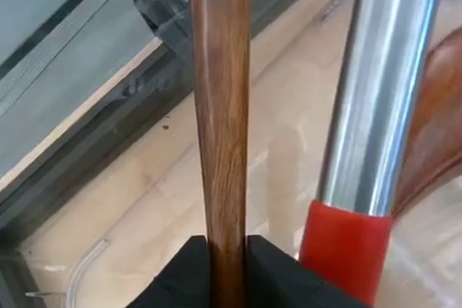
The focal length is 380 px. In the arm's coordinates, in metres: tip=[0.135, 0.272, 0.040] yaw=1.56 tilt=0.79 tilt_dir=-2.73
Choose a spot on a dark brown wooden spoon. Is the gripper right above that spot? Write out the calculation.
Dark brown wooden spoon: pixel (447, 141)
Where the gripper would land: (233, 253)
Gap right in the picture ~ 0.067 m
Gap up in the picture ~ 0.038 m
Picture right, in the arm's axes = (cos(yaw), sin(yaw)) = (cos(1.56), sin(1.56)) = (0.011, 1.000)
Picture up, in the arm's axes = (-sin(yaw), cos(yaw)) = (-1.000, 0.011)
Move = gap right * picture right + gap up * picture up = 0.067 * (0.011, 1.000) + 0.038 * (-1.000, 0.011) = (-0.037, 0.067) m
New position = tip + move = (0.135, 0.272) + (-0.037, 0.067) = (0.098, 0.339) m
Distance to move = sqrt((-0.037)**2 + 0.067**2) = 0.077 m
Lined up (within 0.02 m)? 0.077 >= 0.02, so no
